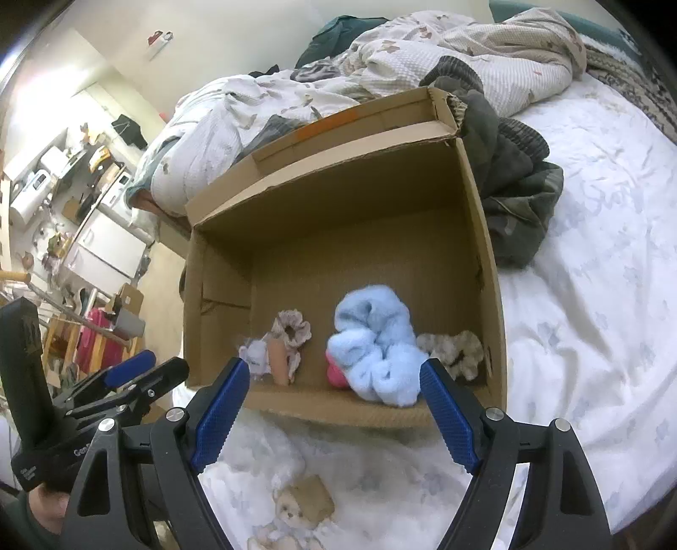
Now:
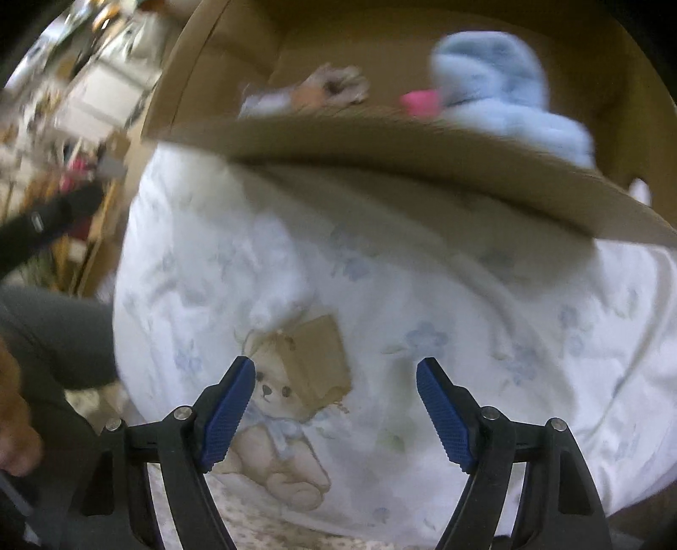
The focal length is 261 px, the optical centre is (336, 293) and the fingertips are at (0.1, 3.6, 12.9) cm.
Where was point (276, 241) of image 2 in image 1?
[280, 440]
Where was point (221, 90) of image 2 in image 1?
[221, 340]
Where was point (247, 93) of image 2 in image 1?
[239, 345]
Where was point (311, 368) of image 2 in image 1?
[310, 500]
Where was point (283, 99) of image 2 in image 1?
[262, 349]
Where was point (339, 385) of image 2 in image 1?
[327, 508]
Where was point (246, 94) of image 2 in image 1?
[238, 346]
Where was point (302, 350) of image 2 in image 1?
[304, 492]
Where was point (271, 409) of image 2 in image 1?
[294, 524]
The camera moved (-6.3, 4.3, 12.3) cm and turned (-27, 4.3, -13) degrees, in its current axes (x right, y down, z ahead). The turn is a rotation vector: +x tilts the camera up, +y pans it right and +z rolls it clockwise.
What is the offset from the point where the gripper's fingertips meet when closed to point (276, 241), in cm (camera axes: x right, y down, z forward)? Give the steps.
Same point in image 1: (280, 440)
Lens distortion: too large to triangulate
Depth ≈ 14.4 cm
Right of the camera = (x - centre x) · depth / focal length = (276 - 336) · 14.4 / 261 = -3.3 cm
Down from the camera = (y - centre y) · depth / focal length = (241 - 293) · 14.4 / 261 = -2.9 cm
Offset = (right, down, depth) - fingertips = (-3.3, -2.9, 14.4) - (0.1, 3.6, 12.9) = (-3.4, -6.5, 1.5) cm
Would closing now pinch that exact spot? no
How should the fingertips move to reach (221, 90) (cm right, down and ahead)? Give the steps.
Same point in image 1: (221, 340)
Lens distortion: too large to triangulate
Depth ≈ 13.6 cm
Right of the camera ≈ -8.6 cm
Down from the camera ≈ -15.1 cm
Offset = (right, down, depth) - fingertips = (-8.6, -15.1, 13.6) - (0.1, 3.6, 12.9) = (-8.7, -18.7, 0.7) cm
Would closing now pinch that exact spot? no
